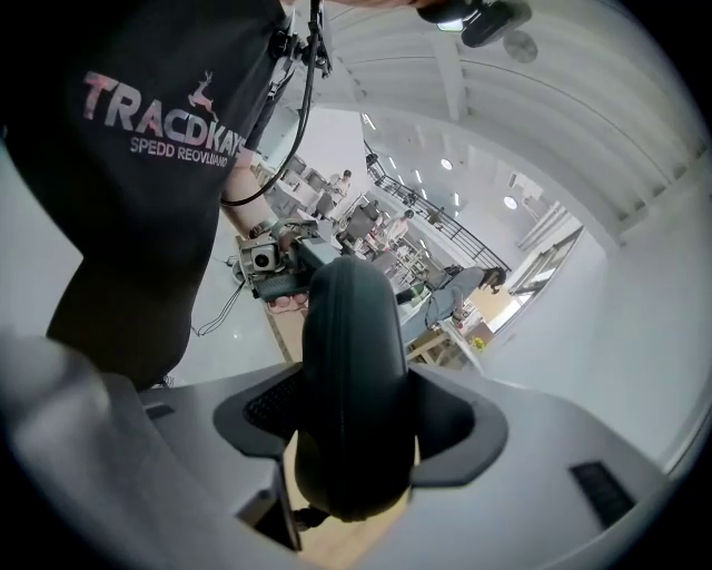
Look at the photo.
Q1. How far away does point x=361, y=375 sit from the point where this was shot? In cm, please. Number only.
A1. 7.9

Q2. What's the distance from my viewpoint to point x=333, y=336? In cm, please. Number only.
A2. 8.7

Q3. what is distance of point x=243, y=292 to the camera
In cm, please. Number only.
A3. 131.8

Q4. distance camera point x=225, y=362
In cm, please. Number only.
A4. 83.4

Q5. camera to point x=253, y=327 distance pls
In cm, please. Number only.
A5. 116.0

